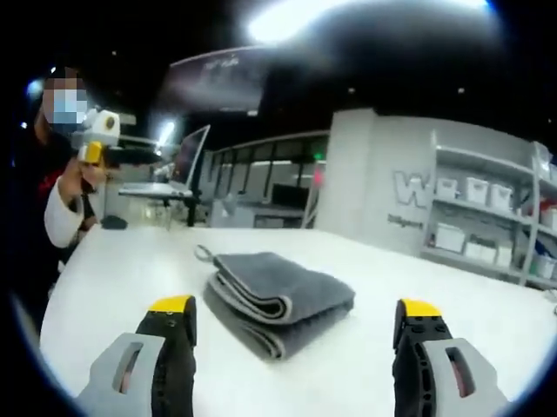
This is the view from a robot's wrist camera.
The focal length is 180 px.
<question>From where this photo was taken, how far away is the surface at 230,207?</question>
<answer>Roughly 2411 millimetres.</answer>
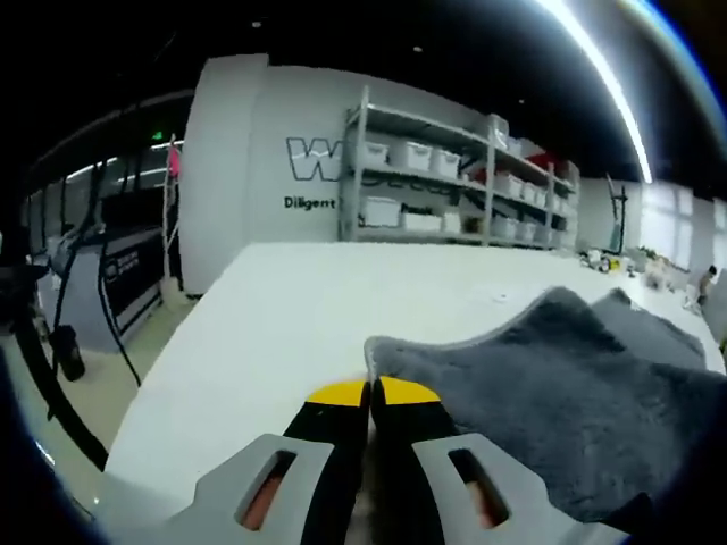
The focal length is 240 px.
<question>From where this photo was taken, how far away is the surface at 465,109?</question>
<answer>Roughly 2697 millimetres.</answer>
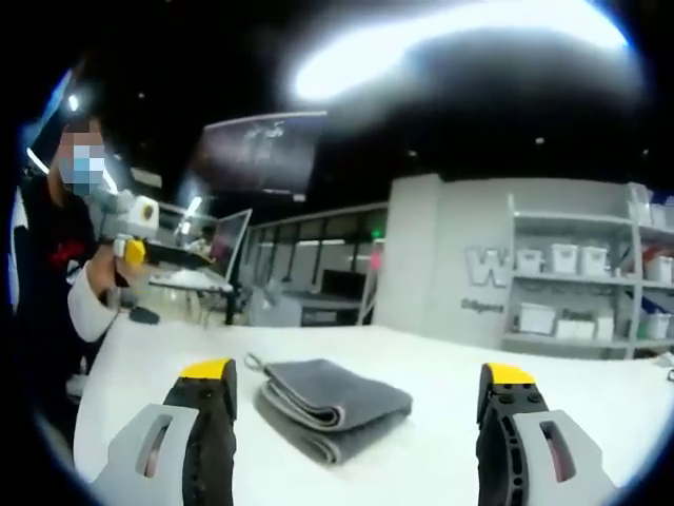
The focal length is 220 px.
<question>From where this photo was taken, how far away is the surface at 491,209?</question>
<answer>Roughly 2389 millimetres.</answer>
